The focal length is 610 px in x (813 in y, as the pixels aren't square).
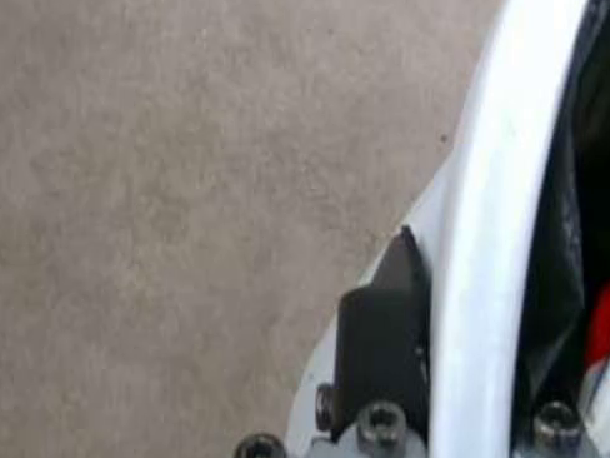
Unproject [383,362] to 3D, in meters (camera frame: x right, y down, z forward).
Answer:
(0.015, 0.018, 0.112)

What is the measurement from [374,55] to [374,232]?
0.649ft

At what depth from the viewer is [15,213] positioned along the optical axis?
510mm

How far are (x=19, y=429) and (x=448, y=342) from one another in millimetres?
406

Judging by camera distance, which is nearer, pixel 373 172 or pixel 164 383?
pixel 164 383

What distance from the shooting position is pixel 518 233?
0.101 m

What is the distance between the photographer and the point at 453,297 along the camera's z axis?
3.97 inches

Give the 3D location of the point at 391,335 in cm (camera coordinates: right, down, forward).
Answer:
(1.7, 1.5, 11.5)

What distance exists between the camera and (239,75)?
64.5cm

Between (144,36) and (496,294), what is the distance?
1.932 feet

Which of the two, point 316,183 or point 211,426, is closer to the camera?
point 211,426

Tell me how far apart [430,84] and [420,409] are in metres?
0.641

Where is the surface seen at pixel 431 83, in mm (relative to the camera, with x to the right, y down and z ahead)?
(150, -127, 716)

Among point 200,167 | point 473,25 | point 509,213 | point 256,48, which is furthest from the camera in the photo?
point 473,25

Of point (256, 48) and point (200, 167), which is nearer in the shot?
point (200, 167)

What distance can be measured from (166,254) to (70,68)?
177mm

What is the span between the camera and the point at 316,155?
618mm

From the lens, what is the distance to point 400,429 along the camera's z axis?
0.097 meters

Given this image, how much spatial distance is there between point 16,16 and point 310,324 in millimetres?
353

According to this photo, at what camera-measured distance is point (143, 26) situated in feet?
2.105

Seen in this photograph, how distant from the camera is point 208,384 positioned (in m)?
0.475

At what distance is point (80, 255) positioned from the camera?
1.650ft

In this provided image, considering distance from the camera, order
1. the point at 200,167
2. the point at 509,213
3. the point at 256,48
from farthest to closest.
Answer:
the point at 256,48 > the point at 200,167 > the point at 509,213
